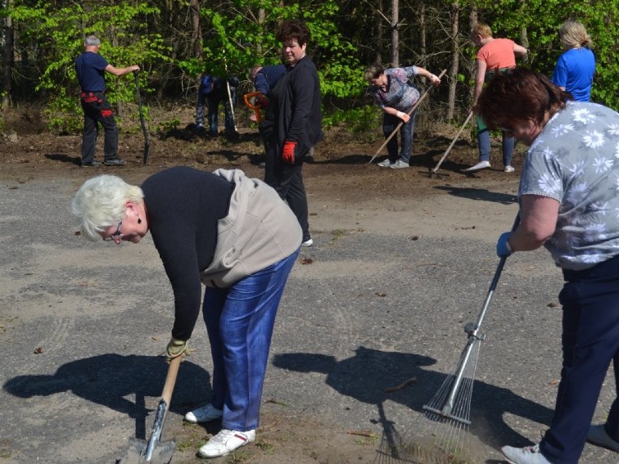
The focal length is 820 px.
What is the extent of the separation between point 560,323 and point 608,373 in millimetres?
801

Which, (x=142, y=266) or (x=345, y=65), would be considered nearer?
(x=142, y=266)

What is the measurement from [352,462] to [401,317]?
6.62ft

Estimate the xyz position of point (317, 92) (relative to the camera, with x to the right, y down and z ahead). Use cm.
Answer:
(7, -122, 719)

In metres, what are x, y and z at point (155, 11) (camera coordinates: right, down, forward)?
(-2.96, -4.26, 15.77)

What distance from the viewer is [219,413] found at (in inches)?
169

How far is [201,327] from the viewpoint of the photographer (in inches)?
224

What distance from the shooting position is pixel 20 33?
748 inches

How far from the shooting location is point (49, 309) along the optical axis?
617 cm

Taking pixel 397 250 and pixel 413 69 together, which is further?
pixel 413 69

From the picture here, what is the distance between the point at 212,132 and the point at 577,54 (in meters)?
8.25

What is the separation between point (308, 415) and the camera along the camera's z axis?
440cm

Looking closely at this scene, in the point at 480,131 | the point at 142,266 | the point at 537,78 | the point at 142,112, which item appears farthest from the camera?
the point at 142,112

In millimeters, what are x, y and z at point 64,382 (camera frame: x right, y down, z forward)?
(-1467, 902, 4885)

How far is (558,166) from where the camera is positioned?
10.6 feet

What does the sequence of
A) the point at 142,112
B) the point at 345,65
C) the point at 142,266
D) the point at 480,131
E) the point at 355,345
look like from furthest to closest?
the point at 345,65 → the point at 142,112 → the point at 480,131 → the point at 142,266 → the point at 355,345

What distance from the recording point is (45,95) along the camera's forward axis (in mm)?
20758

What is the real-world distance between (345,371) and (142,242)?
12.2 feet

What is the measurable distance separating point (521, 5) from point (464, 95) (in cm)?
420

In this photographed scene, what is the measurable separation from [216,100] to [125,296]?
9.56 meters

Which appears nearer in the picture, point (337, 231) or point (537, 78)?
point (537, 78)

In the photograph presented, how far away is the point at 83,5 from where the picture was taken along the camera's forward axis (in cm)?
1718

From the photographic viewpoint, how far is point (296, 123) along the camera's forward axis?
701cm
